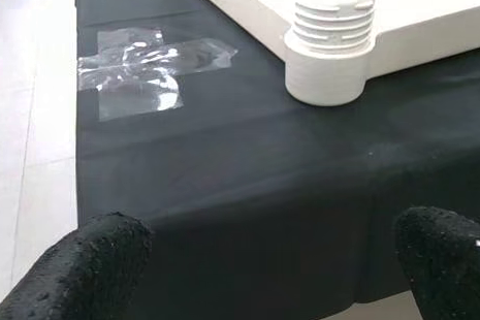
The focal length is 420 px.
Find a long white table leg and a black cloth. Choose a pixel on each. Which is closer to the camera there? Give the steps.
Long white table leg: pixel (329, 40), depth: about 30.5 cm
Black cloth: pixel (269, 196), depth: about 27.2 cm
Compare the depths: 27.2 < 30.5
Answer: black cloth
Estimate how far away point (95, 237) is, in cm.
8.0
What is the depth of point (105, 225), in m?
0.087
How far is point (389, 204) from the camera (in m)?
0.283
